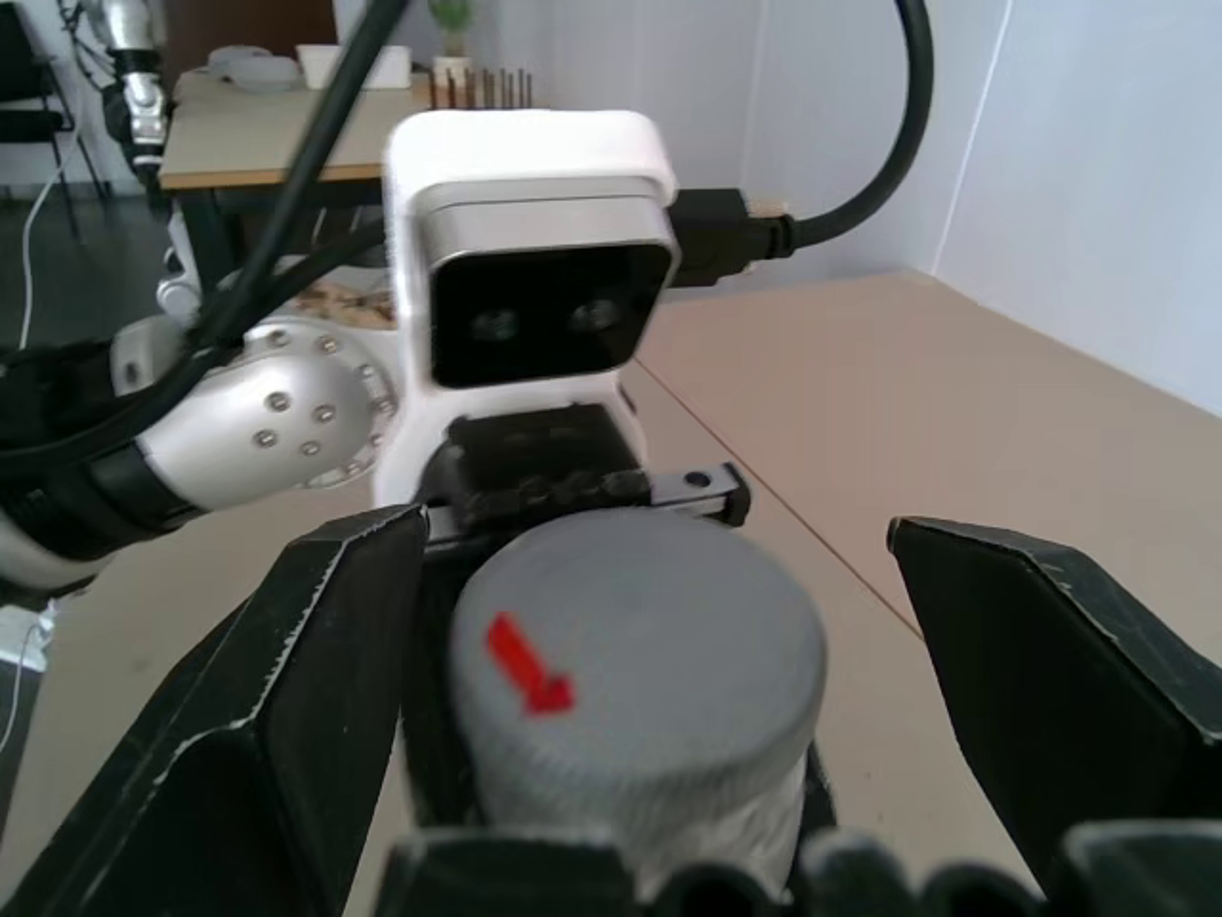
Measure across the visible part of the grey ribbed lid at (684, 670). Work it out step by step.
True size ≈ 4.6 cm
Opposite edges: (451, 670), (823, 670)
Size in pixels = 823 - 451 = 372 px
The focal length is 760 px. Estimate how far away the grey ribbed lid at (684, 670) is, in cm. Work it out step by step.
Distance = focal length × true size / size in pixels = 760 × 4.6 / 372 = 9.4 cm
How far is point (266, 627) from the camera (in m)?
0.065
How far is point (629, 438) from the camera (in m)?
0.156
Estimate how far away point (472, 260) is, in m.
0.111
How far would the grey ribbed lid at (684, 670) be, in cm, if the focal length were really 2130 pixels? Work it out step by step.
Distance = focal length × true size / size in pixels = 2130 × 4.6 / 372 = 26.3 cm
